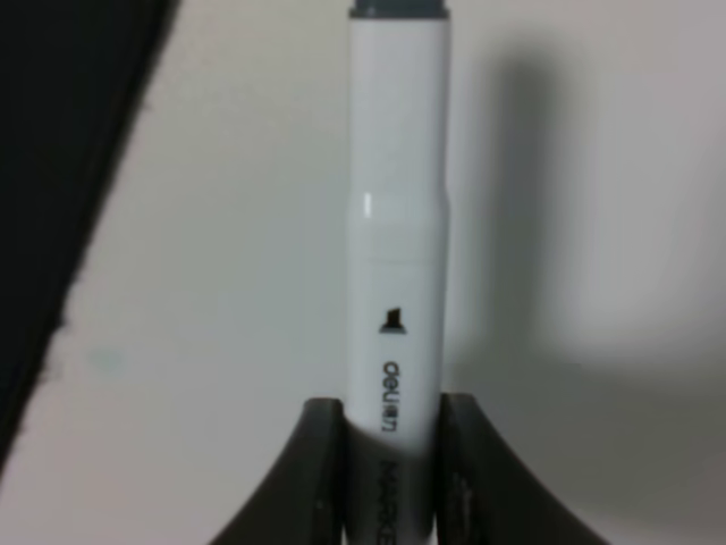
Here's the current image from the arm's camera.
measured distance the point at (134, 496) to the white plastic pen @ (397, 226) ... 14 centimeters
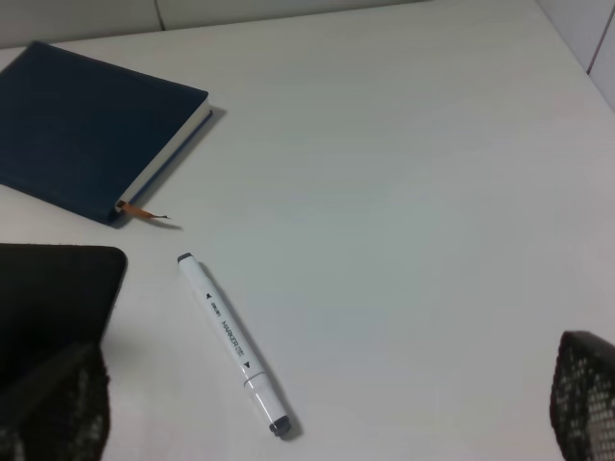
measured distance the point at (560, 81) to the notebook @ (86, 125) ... 44 centimeters
